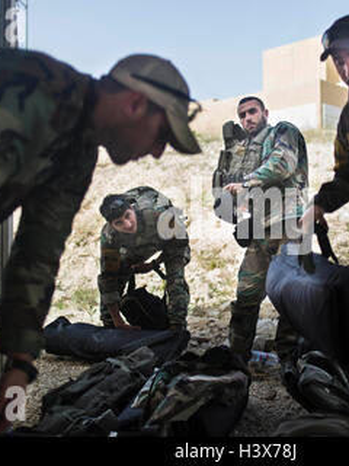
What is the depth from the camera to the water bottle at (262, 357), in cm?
351.2
